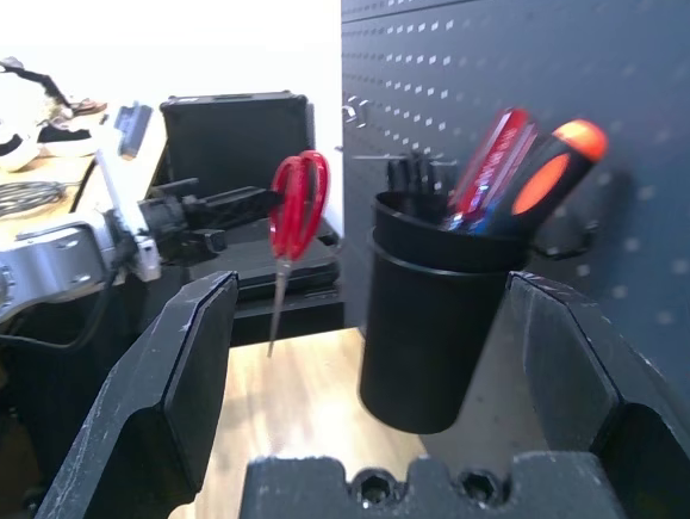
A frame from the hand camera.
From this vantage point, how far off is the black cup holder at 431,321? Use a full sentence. The z-distance from the camera to the black cup holder at 431,321 is 0.227 m.
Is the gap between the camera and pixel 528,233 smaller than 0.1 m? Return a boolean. false
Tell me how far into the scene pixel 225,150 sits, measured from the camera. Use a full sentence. The depth of pixel 225,150 is 1.508 m.
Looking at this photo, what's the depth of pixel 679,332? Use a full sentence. The estimated depth of pixel 679,332 from the camera is 0.200 m.
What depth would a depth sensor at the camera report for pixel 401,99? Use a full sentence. Along the camera's viewing axis, pixel 401,99 is 0.451 m out.
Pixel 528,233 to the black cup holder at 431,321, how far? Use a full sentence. distance from pixel 528,233 to the black cup holder at 431,321 is roughly 0.061 m
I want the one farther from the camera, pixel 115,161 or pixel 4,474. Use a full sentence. Checking pixel 115,161 against pixel 4,474, the farther from the camera turns out to be pixel 4,474.
